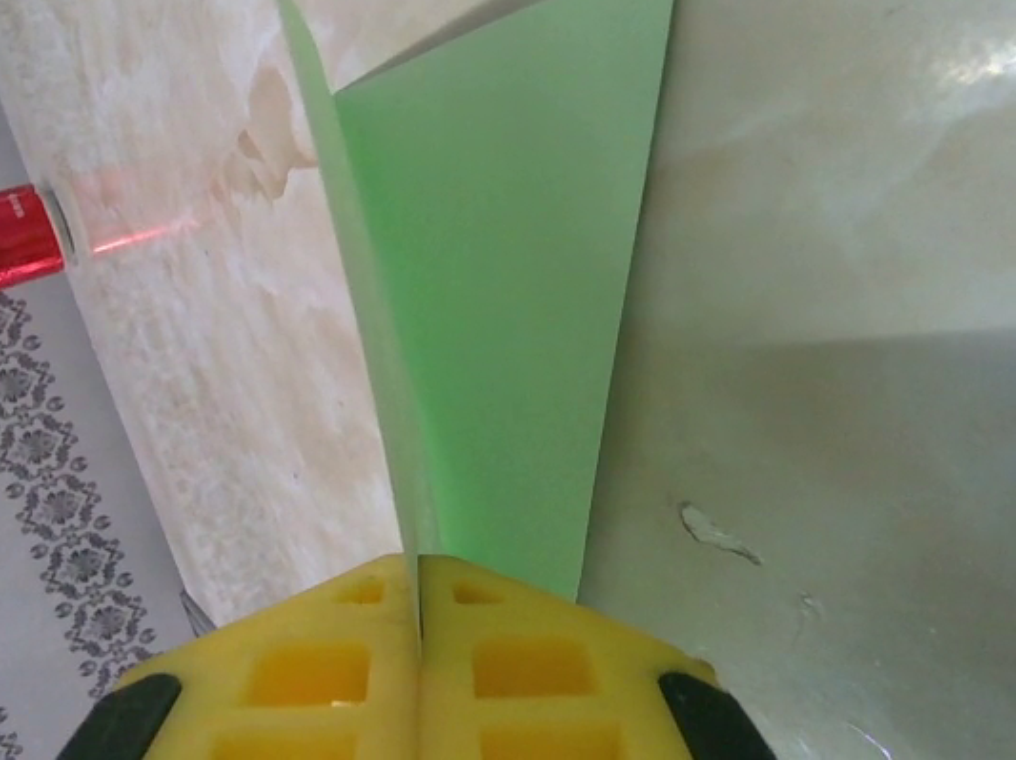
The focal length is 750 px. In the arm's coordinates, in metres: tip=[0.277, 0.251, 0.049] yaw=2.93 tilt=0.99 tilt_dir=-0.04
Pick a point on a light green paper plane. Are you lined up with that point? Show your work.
Light green paper plane: at (506, 267)
Where the gripper would land, going straight down: (631, 467)
Offset right in the image ≈ -0.023 m
Offset up in the image ≈ 0.025 m
Image right, in the arm's axes = (cos(yaw), sin(yaw)) = (cos(2.93), sin(2.93)) = (-0.978, 0.210)
Image up, in the arm's axes = (-sin(yaw), cos(yaw)) = (-0.210, -0.978)
Move = offset right × image right + offset up × image up = -0.023 × (-0.978, 0.210) + 0.025 × (-0.210, -0.978) = (0.017, -0.029) m
New position = tip + move = (0.277, 0.251) + (0.017, -0.029) = (0.294, 0.222) m
Distance to move = √(0.017² + (-0.029)²) = 0.034 m
Lined up (within 0.02 m)? 0.034 ≥ 0.02, so no
